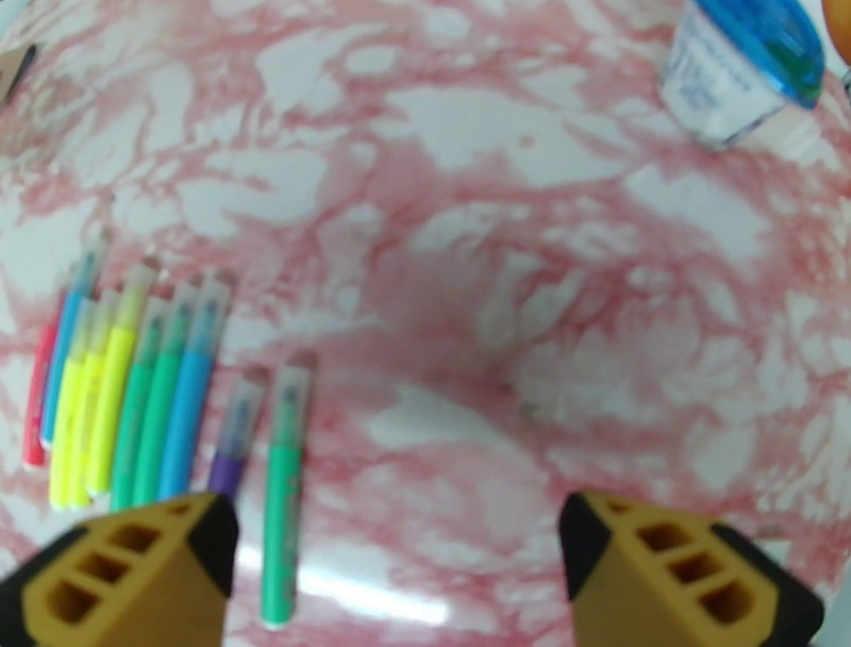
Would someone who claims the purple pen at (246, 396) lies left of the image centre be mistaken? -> no
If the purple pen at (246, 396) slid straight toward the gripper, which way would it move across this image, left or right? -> right
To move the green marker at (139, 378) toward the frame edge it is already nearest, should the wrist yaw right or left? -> right
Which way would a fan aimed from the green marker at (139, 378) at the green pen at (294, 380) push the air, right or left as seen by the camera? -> right
